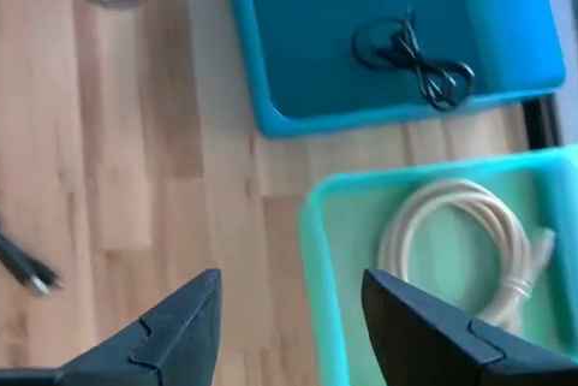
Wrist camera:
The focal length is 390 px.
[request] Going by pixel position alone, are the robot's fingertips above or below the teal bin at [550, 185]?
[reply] The robot's fingertips appear below the teal bin at [550, 185] in the image.
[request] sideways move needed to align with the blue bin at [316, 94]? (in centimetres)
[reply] 3.6cm to the right, more or less.
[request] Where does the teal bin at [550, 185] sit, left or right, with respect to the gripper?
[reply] The answer is right.
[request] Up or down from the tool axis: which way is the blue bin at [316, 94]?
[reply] The gripper should go up.
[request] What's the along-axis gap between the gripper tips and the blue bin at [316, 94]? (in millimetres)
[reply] About 257mm, forward only.
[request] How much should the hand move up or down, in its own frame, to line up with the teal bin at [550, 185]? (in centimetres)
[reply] Move 4.2cm down.
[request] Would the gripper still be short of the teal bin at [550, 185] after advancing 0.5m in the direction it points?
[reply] No
